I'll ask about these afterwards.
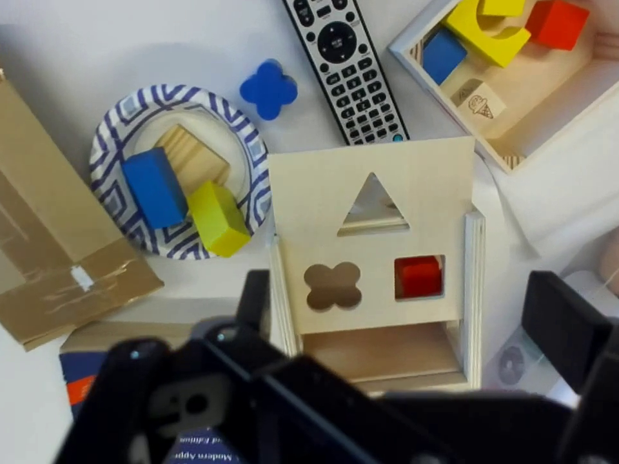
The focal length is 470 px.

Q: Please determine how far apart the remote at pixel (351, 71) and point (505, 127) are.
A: 14.7 centimeters
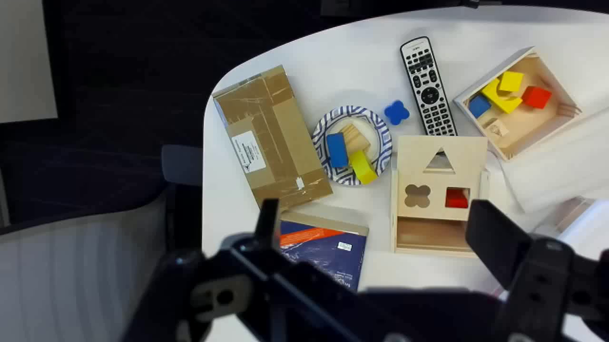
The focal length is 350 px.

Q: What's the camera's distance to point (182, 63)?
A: 160.2 centimeters
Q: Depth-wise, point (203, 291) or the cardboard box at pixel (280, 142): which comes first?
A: point (203, 291)
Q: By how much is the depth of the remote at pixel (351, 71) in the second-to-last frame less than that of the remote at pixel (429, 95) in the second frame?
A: 23.3 centimeters
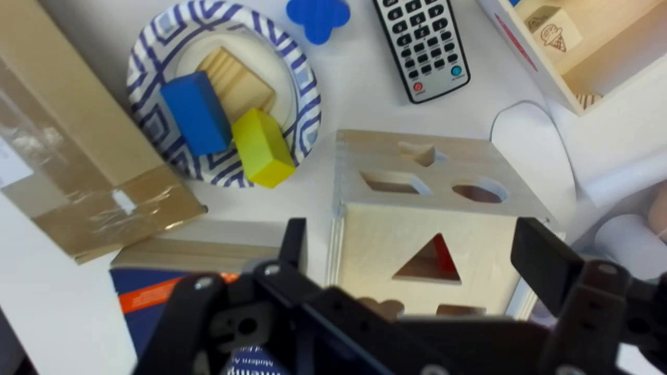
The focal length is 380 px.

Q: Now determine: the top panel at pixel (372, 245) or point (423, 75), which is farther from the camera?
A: point (423, 75)
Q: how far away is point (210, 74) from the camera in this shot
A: 30.5 centimeters
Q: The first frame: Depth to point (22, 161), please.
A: 34.6 centimeters
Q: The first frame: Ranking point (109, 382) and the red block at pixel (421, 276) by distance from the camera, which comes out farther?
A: the red block at pixel (421, 276)
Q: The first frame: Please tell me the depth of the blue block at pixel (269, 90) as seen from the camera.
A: 35.3 centimeters
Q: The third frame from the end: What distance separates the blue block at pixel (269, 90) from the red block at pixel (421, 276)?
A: 17.5 centimeters
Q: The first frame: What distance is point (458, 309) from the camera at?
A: 32.5 centimeters
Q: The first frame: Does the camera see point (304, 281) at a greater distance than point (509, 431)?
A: yep
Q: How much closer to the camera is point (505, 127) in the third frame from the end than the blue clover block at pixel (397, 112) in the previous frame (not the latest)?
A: 19.6 centimeters
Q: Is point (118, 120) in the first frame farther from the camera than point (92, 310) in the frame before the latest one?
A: nope
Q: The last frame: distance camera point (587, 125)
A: 32.9 centimeters
